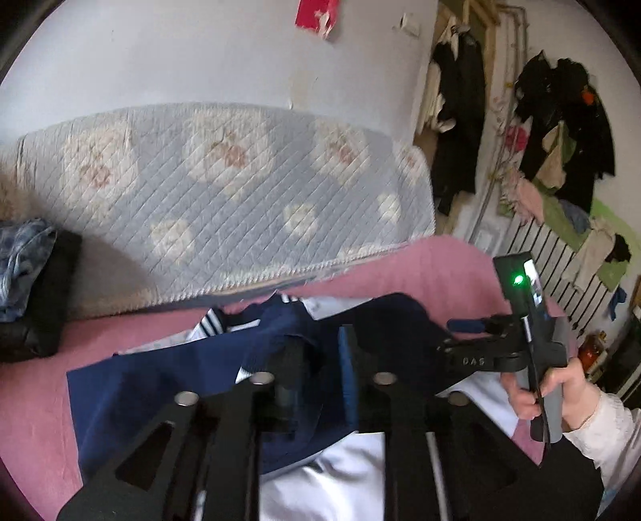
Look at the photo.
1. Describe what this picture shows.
A hand holds a gripper device over dark blue and white clothes on a pink-covered bed, with a quilted floral cover against the wall and garments hanging on the right.
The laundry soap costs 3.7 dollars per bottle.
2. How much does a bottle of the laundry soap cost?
A bottle of the laundry soap costs 3.7 dollars.
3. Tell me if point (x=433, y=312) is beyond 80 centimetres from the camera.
no
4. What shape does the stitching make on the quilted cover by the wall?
The stitching makes a pattern of diamonds.
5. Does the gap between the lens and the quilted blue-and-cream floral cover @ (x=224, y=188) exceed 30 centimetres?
yes
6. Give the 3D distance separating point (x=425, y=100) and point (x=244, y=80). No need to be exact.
approx. 74 centimetres
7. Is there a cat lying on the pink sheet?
No, there isn't.
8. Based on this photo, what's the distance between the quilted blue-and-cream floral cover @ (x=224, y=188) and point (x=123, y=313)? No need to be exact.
approx. 31 centimetres
